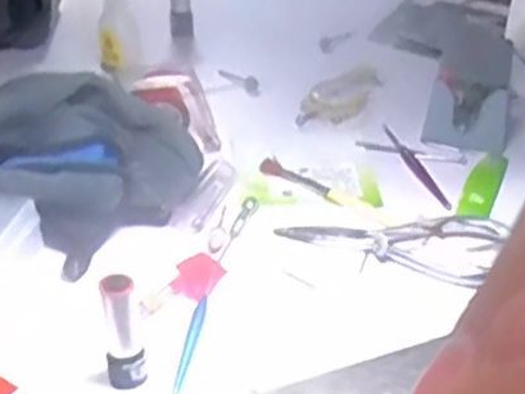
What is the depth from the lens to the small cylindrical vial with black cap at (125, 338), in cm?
40.0
